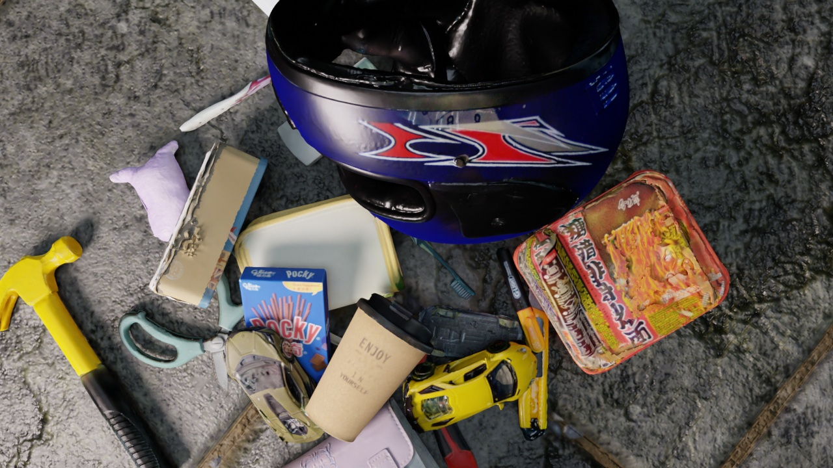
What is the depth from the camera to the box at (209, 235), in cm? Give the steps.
Edge pixels: (240, 150), (175, 300)
Physical size across the line of sight ≈ 17.3 cm
Size in the image = √((240 − 175)² + (300 − 150)²) = 163 px
Focal length ≈ 600 px
Distance = focal length × physical size / size in the image = 600 × 17.3 / 163 = 63.7 cm
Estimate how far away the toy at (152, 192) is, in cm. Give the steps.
Edge pixels: (126, 168), (167, 241)
Physical size across the line of sight ≈ 9.5 cm
Size in the image = √((167 − 126)² + (241 − 168)²) = 84 px
Distance = focal length × physical size / size in the image = 600 × 9.5 / 84 = 67.9 cm
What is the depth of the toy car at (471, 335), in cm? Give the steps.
Edge pixels: (419, 320), (523, 336)
Physical size across the line of sight ≈ 11.8 cm
Size in the image = √((523 − 419)² + (336 − 320)²) = 105 px
Distance = focal length × physical size / size in the image = 600 × 11.8 / 105 = 67.4 cm
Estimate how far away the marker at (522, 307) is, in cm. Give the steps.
Edge pixels: (507, 249), (543, 350)
Physical size across the line of sight ≈ 12.1 cm
Size in the image = √((543 − 507)² + (350 − 249)²) = 107 px
Distance = focal length × physical size / size in the image = 600 × 12.1 / 107 = 67.9 cm
